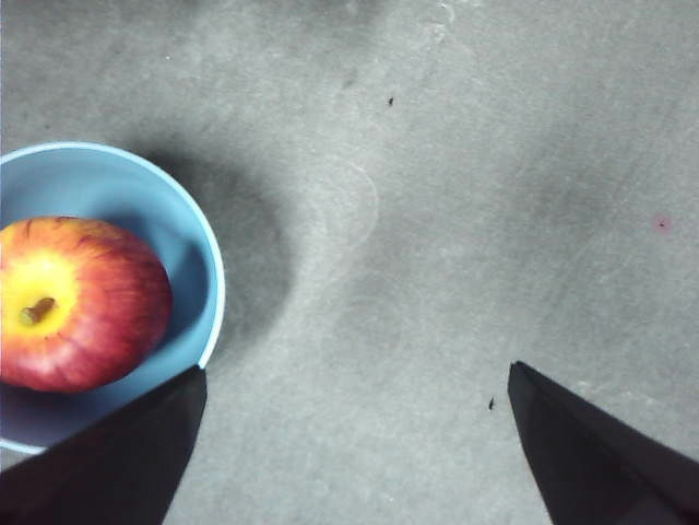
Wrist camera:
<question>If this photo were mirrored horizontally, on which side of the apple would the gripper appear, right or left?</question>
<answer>Left</answer>
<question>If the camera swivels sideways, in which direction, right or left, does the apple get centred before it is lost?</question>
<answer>Left</answer>
